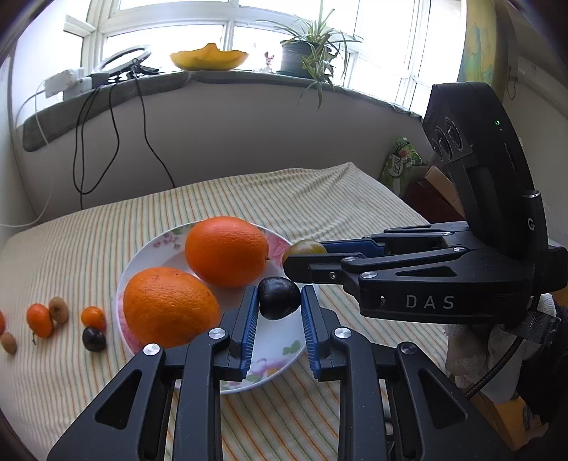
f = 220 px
How far from the dark plum seen at (279, 298) is the striped cloth seen at (319, 198), in mm?
Roughly 274 millimetres.
How far is the surface at (264, 367) from me, looking through this camera, in mm?
The depth is 128 millimetres.
The dark plum seen at (279, 298) — depth, in mm?
108 millimetres.
Can you tell how far the surface at (303, 400) is from the camera, in mm?
About 132 millimetres.
